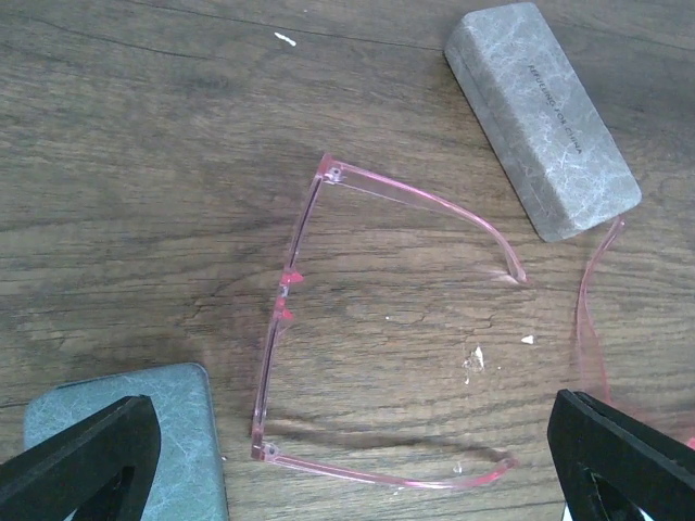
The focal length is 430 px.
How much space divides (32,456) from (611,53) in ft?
1.475

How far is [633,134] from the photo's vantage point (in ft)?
1.112

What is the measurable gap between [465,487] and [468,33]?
0.908ft

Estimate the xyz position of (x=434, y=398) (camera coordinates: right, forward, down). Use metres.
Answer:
(0.047, 0.238, 0.076)

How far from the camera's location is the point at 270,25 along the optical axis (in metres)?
0.273

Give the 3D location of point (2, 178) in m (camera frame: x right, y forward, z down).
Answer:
(-0.172, 0.208, -0.042)

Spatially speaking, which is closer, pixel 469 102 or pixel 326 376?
pixel 326 376

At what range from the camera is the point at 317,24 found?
283 mm

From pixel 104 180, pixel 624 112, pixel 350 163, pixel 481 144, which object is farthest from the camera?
pixel 624 112

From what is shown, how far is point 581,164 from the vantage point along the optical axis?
267 millimetres

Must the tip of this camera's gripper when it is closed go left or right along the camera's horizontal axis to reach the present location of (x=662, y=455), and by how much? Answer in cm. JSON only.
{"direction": "right", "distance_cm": 4.6}

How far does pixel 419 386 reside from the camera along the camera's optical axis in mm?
238

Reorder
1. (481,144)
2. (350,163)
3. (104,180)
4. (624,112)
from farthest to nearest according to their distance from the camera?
(624,112)
(481,144)
(350,163)
(104,180)

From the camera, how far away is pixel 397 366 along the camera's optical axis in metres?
0.237

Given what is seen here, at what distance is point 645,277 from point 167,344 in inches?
12.52

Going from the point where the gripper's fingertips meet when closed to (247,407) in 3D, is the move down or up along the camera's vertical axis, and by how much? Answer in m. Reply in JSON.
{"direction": "down", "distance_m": 0.037}

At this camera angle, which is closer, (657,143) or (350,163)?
(350,163)

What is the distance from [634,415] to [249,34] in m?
0.348

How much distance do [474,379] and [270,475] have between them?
124mm

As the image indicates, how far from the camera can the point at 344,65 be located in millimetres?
281

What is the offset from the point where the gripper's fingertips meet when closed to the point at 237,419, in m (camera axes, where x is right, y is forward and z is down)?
(-0.057, 0.114, 0.042)

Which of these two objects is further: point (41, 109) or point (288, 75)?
point (288, 75)

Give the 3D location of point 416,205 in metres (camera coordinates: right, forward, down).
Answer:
(0.040, 0.267, -0.037)

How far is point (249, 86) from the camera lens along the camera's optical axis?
0.257m

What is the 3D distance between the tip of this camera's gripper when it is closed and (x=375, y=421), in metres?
0.141

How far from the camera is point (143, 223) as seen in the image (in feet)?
0.723

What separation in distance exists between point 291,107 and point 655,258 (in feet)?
0.922
